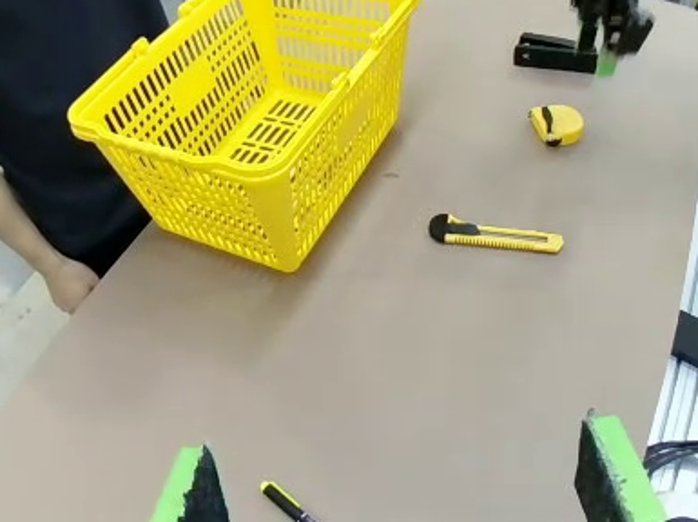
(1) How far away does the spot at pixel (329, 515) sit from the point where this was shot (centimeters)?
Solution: 53.0 cm.
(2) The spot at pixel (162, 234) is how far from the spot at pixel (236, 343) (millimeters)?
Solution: 187 mm.
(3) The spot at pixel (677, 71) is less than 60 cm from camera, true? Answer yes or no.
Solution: No.
